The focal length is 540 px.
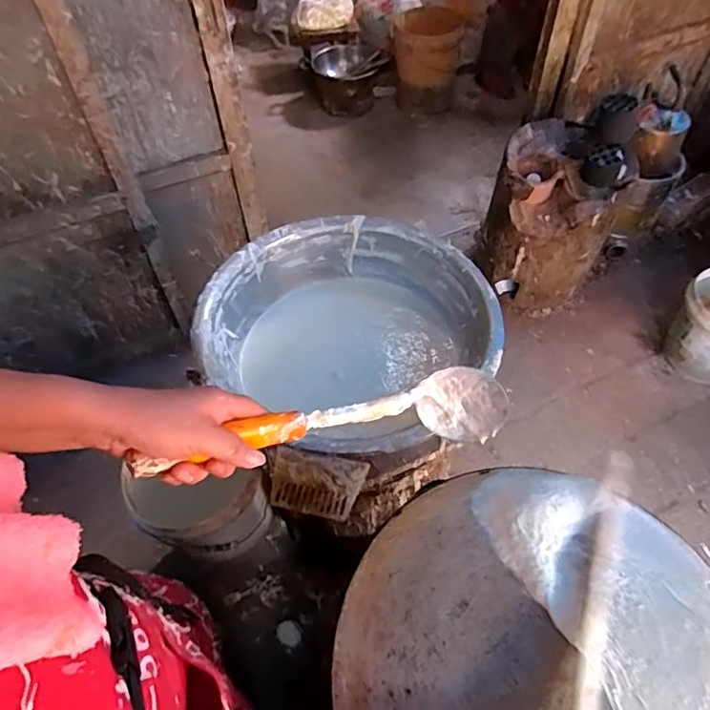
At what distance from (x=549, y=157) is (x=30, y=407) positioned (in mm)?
1658

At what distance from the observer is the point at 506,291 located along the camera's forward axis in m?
1.883

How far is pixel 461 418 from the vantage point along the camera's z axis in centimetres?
59.7

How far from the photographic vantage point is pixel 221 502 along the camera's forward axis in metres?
0.972

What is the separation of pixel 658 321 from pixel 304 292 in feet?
4.533

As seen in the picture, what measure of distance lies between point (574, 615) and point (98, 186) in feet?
4.412

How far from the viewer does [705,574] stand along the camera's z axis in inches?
20.30

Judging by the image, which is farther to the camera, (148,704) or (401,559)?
(401,559)

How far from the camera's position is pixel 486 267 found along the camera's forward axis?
183.7 centimetres

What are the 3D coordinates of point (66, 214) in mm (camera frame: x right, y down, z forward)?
(-708, -345, 1322)

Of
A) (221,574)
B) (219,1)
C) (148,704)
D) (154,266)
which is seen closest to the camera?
(148,704)

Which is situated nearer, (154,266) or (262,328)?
(262,328)

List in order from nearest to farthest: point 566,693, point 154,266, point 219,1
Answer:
point 566,693 → point 219,1 → point 154,266

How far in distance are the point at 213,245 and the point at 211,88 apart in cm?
44.9

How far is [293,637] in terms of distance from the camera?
125.4 cm

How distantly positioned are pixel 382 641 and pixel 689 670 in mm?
262

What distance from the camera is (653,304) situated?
1.878 meters

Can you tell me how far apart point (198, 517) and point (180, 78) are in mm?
1028

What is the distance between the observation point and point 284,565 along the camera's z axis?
1.338m

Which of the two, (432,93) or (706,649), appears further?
(432,93)

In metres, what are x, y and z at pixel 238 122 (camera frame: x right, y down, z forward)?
(-0.307, -0.609, 1.414)

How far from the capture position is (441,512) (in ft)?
1.789

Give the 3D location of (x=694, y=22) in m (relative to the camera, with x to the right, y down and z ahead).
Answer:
(1.210, -1.187, 1.924)
